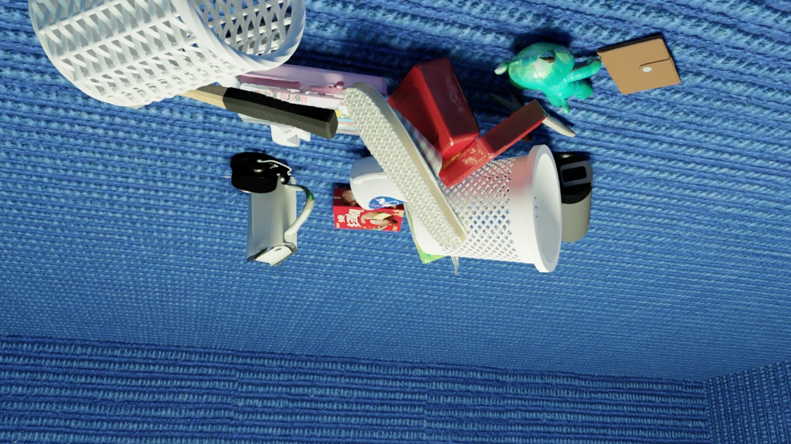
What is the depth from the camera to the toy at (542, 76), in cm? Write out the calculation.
Opposite edges: (519, 52), (593, 91)
Real span across the view: about 11.2 cm
Span in pixels = sqrt((593 - 519)^2 + (91 - 52)^2) = 84 px
Focal length: about 730 px
Depth = focal length * real span / span in pixels = 730 * 11.2 / 84 = 97.3 cm
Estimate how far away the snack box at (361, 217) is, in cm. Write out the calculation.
Opposite edges: (332, 207), (404, 210)
Real span across the view: about 14.1 cm
Span in pixels = sqrt((404 - 332)^2 + (210 - 207)^2) = 72 px
Depth = focal length * real span / span in pixels = 730 * 14.1 / 72 = 143.0 cm
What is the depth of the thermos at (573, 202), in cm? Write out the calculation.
Opposite edges: (572, 151), (580, 239)
Real span across the view: about 16.1 cm
Span in pixels = sqrt((580 - 572)^2 + (239 - 151)^2) = 88 px
Depth = focal length * real span / span in pixels = 730 * 16.1 / 88 = 133.6 cm
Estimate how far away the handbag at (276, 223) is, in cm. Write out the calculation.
Opposite edges: (279, 181), (279, 262)
Real span across the view: about 14.8 cm
Span in pixels = 262 - 181 = 81 px
Depth = focal length * real span / span in pixels = 730 * 14.8 / 81 = 133.4 cm
